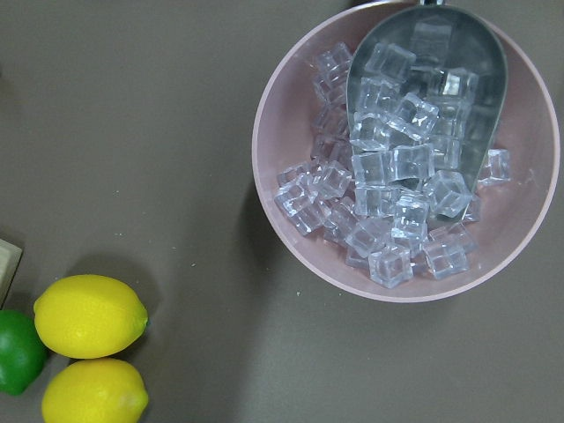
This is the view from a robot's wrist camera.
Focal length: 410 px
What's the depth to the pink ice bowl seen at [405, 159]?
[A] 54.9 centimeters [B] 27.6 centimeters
B
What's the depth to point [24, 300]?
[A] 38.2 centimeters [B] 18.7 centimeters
A
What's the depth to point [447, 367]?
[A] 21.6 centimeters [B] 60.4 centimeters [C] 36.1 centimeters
C
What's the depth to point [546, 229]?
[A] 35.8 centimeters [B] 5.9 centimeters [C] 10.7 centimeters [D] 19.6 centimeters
A
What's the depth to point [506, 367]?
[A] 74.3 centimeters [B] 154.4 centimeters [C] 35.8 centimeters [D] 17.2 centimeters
C
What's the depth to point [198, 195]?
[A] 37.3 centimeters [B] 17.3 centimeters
A
